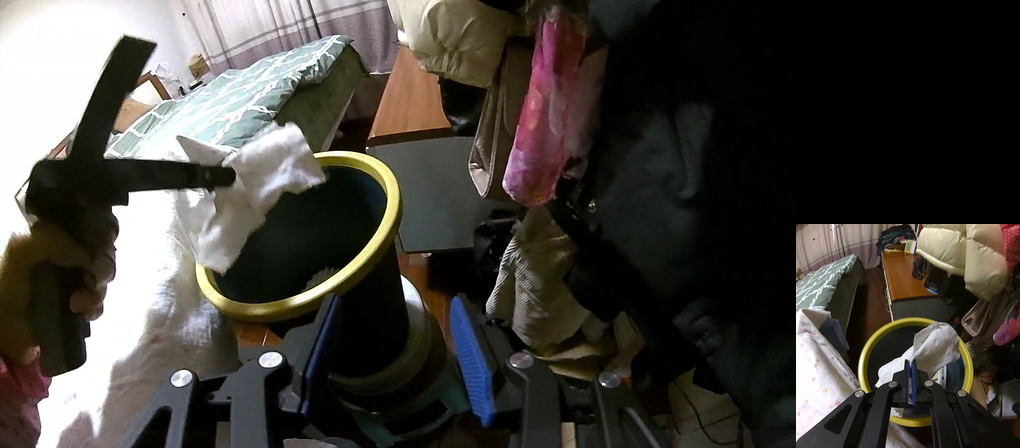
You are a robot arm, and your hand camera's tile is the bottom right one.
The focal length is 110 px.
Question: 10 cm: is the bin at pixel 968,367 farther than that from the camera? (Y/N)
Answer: Y.

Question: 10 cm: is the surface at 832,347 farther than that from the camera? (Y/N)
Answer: Y.

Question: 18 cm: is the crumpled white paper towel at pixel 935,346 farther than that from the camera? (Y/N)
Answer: N.

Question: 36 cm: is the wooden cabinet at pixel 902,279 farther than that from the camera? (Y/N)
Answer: Y.

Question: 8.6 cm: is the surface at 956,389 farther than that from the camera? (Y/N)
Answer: Y.

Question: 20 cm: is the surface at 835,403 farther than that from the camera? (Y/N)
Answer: N.

